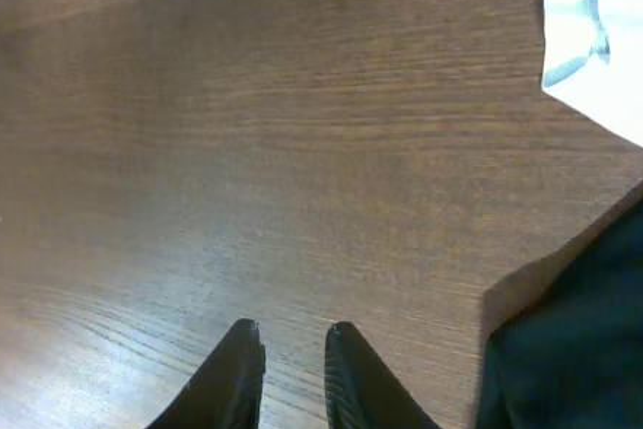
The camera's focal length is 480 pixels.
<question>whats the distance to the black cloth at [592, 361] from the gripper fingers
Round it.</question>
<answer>6 in.</answer>
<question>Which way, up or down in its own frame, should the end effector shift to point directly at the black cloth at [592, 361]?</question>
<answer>Down.</answer>
